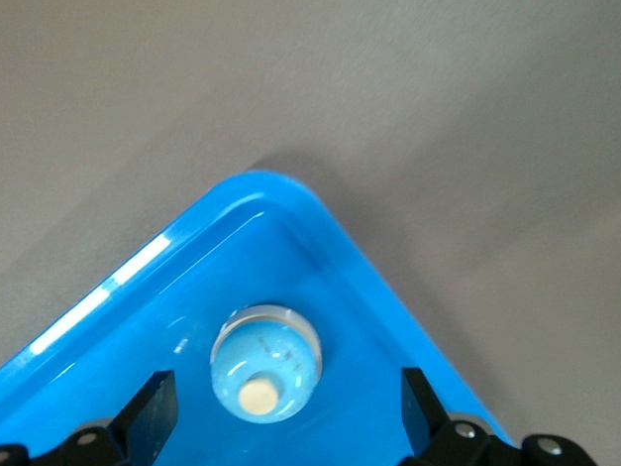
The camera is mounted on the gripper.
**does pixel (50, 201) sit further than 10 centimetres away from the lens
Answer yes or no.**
Yes.

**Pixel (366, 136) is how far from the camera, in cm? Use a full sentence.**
In this image, the depth of pixel (366, 136) is roughly 21.0 centimetres.

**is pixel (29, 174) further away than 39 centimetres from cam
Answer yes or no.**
No.

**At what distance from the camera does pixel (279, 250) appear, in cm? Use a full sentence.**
As far as I can tell, pixel (279, 250) is 22.1 centimetres from the camera.

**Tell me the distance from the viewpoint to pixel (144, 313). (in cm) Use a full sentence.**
Looking through the camera, pixel (144, 313) is about 22.9 centimetres away.

